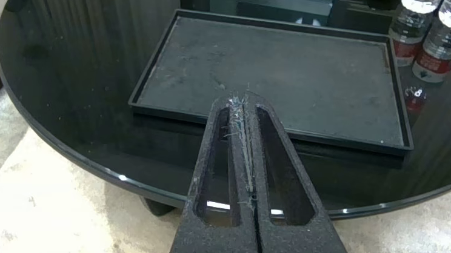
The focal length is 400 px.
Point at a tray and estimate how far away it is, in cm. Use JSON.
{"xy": [320, 70], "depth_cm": 59.3}
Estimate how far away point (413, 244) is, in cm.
88.5
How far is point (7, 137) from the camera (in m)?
1.081
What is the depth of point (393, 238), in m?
0.893
